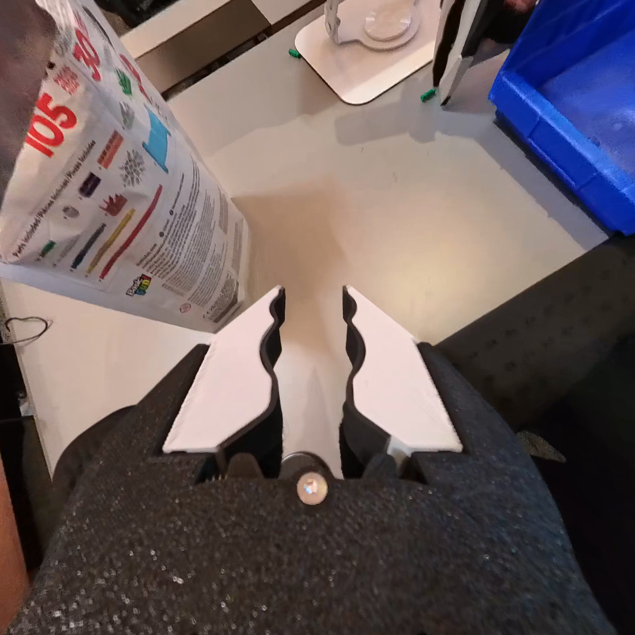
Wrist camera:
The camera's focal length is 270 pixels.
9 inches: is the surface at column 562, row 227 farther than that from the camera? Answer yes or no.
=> Yes
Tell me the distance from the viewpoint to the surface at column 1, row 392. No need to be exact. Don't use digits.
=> Twelve inches
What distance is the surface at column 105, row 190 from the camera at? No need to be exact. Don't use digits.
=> Six inches
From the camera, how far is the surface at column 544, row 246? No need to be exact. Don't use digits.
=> Eleven inches
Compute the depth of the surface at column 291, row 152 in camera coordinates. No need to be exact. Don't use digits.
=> Fourteen inches
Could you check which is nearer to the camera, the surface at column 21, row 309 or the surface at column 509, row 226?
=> The surface at column 509, row 226
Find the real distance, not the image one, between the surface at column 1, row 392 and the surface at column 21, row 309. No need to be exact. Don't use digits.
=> Four inches
